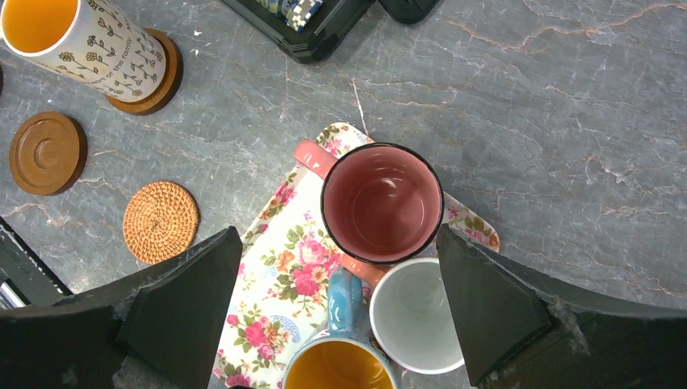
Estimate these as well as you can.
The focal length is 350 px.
Should you shift left or right to be lined up with the pink handle at (311, 154)?
Answer:
left
I need the distance from the fingertips to the pink cup at (382, 194). Answer in cm. A rough figure will do.
Answer:
22
Out of the blue butterfly-printed ceramic mug at (339, 361) and the white cup at (413, 328), which is closer to the end effector?
Answer:
white cup
Please say distance from gripper finger tip until the rectangular floral tray at (292, 254). Answer in cm. A rough figure will do.
Answer:
24
